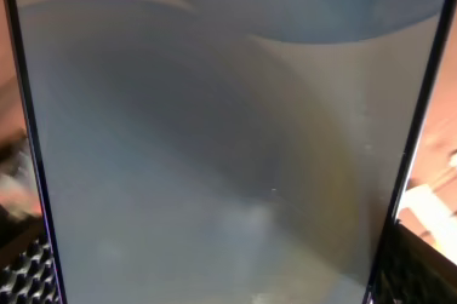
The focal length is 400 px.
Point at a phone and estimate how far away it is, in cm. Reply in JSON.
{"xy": [229, 17], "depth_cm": 6.4}
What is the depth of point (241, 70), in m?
0.068
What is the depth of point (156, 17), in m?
0.065
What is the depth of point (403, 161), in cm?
7.5
